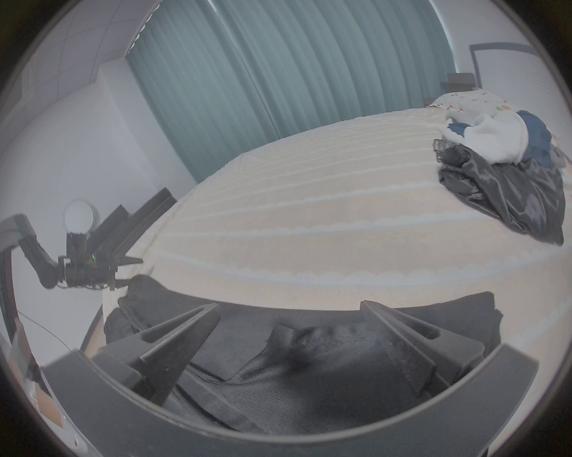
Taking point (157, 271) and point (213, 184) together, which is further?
point (213, 184)

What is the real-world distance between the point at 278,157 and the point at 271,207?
1.293 ft

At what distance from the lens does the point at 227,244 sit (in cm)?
27.1

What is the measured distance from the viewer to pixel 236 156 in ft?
5.537

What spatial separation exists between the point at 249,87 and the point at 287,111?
0.425 metres

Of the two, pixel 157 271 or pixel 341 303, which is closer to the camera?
pixel 341 303

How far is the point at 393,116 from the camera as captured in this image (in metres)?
0.577

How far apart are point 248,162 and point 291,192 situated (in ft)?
2.019

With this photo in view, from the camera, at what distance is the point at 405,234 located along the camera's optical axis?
148 millimetres

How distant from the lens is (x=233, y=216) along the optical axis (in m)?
0.345

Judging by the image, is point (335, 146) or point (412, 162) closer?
point (412, 162)

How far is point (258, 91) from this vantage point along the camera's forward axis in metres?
1.091

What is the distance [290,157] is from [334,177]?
0.980ft

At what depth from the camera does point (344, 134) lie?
0.538 meters

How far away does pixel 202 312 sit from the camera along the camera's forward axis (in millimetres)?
72

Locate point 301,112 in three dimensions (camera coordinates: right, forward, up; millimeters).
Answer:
(136, 1153, 1022)

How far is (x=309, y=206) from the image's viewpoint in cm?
25.9

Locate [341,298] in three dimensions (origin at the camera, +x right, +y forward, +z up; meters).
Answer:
(0.051, 0.130, -0.064)

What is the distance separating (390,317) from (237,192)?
0.473 meters

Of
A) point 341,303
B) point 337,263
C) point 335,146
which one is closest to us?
point 341,303

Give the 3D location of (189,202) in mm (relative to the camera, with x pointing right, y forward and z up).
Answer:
(-479, 691, 133)

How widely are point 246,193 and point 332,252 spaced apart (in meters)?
0.325

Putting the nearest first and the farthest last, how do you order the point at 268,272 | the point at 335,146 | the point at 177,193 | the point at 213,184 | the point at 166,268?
the point at 268,272 → the point at 166,268 → the point at 335,146 → the point at 213,184 → the point at 177,193
